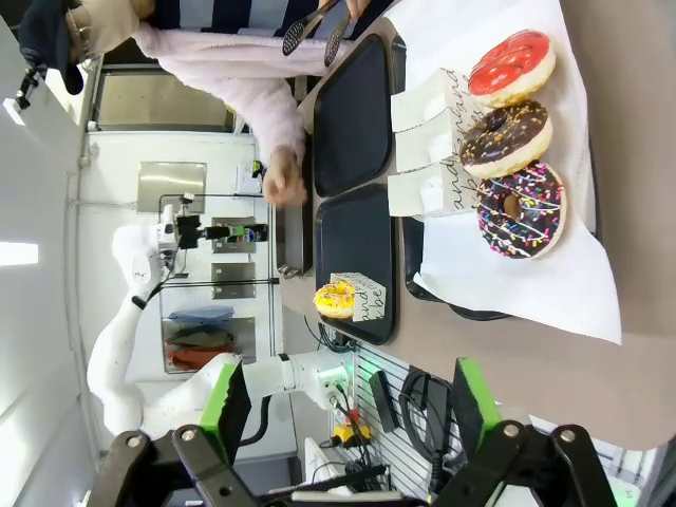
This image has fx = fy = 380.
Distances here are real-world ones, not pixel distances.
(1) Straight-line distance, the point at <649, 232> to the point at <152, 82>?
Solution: 360 cm
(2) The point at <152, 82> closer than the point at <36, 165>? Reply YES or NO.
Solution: NO
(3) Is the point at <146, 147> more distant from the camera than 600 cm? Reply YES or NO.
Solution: NO
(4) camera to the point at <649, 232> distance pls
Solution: 23 cm
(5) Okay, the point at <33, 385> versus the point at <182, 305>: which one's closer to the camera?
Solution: the point at <33, 385>
